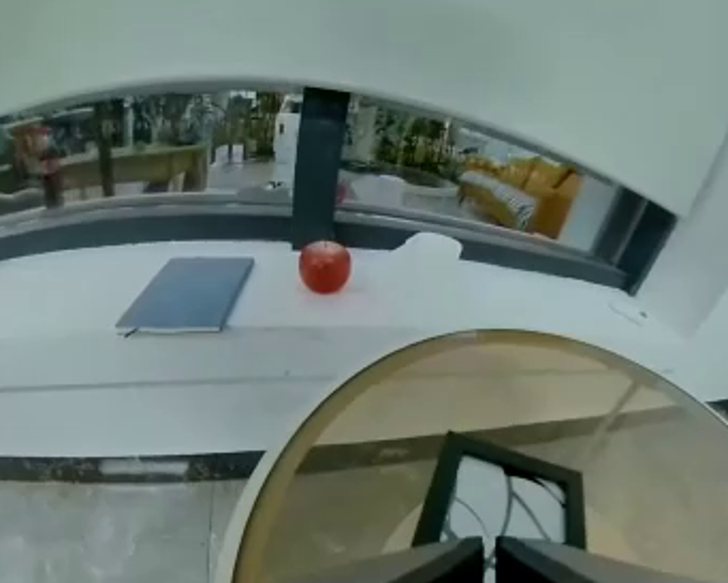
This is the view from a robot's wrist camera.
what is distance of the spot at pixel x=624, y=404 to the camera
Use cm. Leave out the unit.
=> 35.3
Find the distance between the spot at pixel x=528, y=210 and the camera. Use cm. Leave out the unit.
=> 213.1
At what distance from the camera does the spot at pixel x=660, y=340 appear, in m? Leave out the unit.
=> 0.557
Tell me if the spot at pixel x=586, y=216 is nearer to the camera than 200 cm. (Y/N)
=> Y
